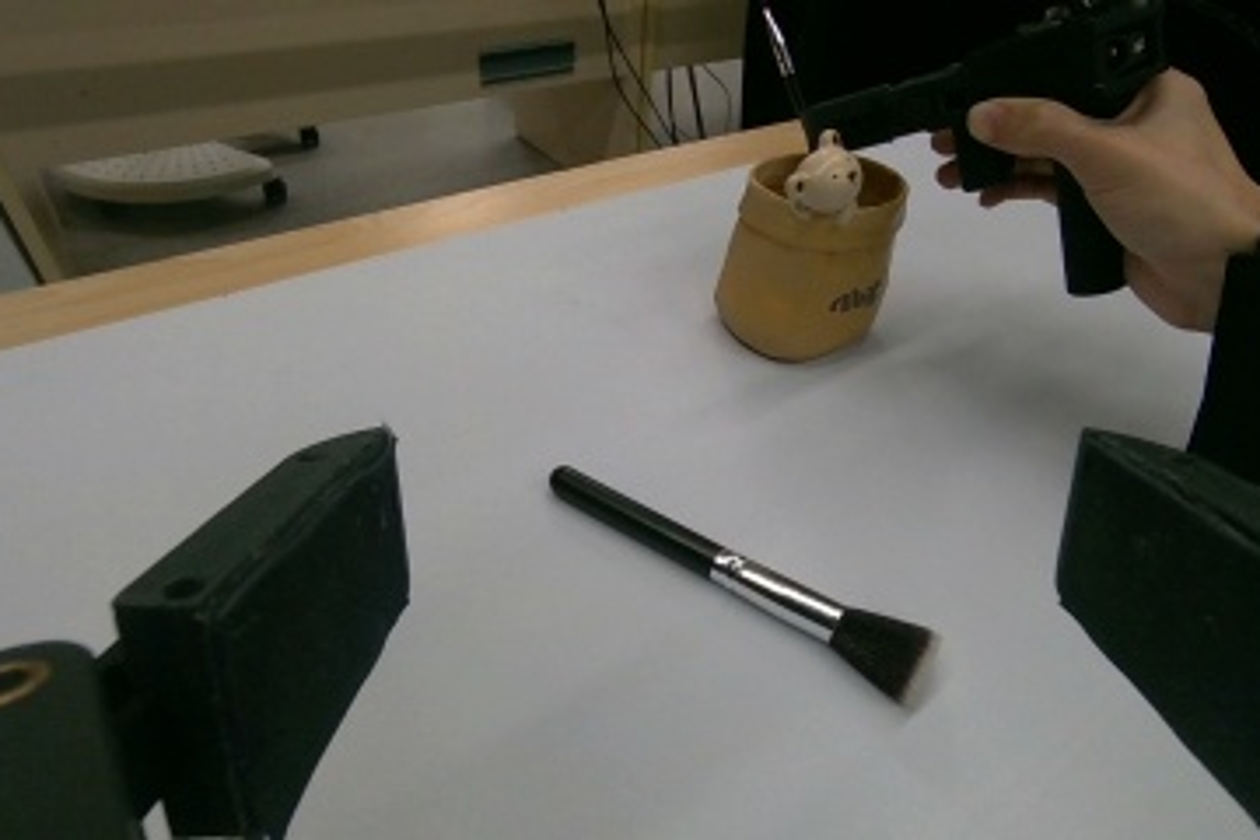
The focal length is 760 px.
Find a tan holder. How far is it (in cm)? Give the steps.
Pixel: (806, 264)
Edge pixels: (781, 357), (841, 145)
Size in the image = sqrt((841 - 781)^2 + (357 - 145)^2) = 220 px
Physical size: about 9.9 cm
Depth = focal length * physical size / size in the image = 760 * 9.9 / 220 = 34.2 cm
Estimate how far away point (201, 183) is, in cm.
164.7
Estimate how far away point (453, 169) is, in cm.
199.9
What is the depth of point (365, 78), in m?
1.37
